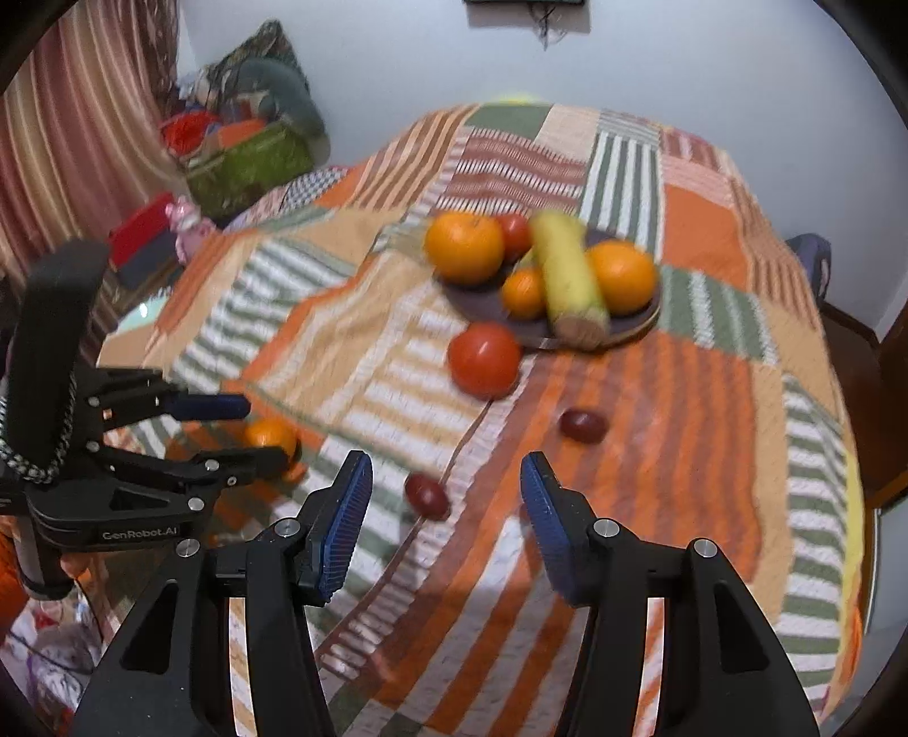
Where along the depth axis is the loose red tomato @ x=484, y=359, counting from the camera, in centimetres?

20.0 cm

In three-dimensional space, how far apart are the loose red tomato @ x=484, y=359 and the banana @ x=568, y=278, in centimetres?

7.5 cm

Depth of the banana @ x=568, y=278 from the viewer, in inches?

8.0 in

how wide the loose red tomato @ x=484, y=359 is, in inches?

1.8 in

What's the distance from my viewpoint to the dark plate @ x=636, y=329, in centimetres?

21.6 cm

